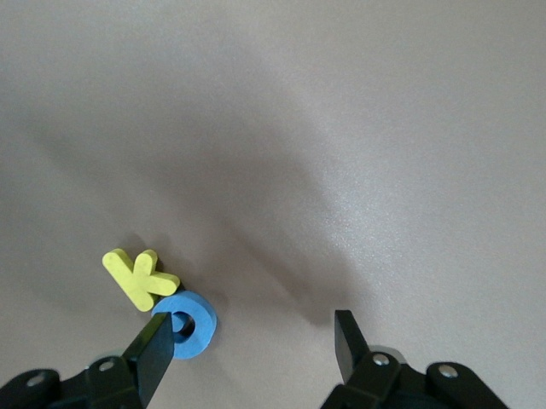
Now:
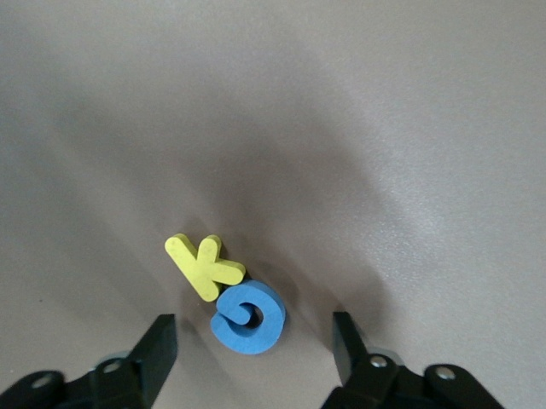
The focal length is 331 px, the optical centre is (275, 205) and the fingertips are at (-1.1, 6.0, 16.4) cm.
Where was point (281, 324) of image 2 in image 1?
[212, 330]
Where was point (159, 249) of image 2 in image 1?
[98, 263]
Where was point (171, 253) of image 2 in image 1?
[109, 267]
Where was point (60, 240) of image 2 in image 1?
out of view
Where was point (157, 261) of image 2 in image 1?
[95, 274]
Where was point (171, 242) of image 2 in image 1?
[109, 257]
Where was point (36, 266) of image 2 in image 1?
out of view
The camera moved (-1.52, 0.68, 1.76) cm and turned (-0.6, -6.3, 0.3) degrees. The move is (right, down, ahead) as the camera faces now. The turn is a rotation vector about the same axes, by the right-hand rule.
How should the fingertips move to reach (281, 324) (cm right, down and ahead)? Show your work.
Match in image 1: (212, 330)
Lens distortion: small
Corrected for the turn = (212, 330) rotated by (0.6, 6.3, -0.3) degrees = (250, 325)
Disparity in x = 250 − 281 = -31 px
Pixels from centre = 250 − 275 = -25 px
Depth = (focal length × move right − pixels from centre × move ahead) / disparity = (331 × (-1.52) − (-25) × 1.76) / (-31) = (-503.12 − (-44)) / (-31) = -459.12 / (-31) = 14.8 cm
Right of the camera = (x − centre x) × depth / focal length = (281 − 275) × 14.8 / 331 = 0.3 cm
Down from the camera = (y − centre y) × depth / focal length = (324 − 205) × 14.8 / 331 = 5.3 cm
Offset = (right, down, depth) − fingertips = (0.3, 5.3, 14.8) − (-1.1, 6.0, 16.4) = (1.4, -0.7, -1.6) cm
If I closed now, would that point be between the fingertips? yes
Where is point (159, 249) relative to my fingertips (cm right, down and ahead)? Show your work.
Match in image 1: (98, 263)
Lens distortion: small, but the shift is too small to rely on once the turn is undone
Depth ≈ 15.2 cm
Right of the camera = (x − centre x) × depth / focal length = (159 − 275) × 15.2 / 331 = -5.3 cm
Down from the camera = (y − centre y) × depth / focal length = (249 − 205) × 15.2 / 331 = 2.0 cm
Offset = (right, down, depth) − fingertips = (-5.3, 2.0, 15.2) − (-1.1, 6.0, 16.4) = (-4.2, -4.0, -1.2) cm
If I closed now, would that point be between the fingertips? no
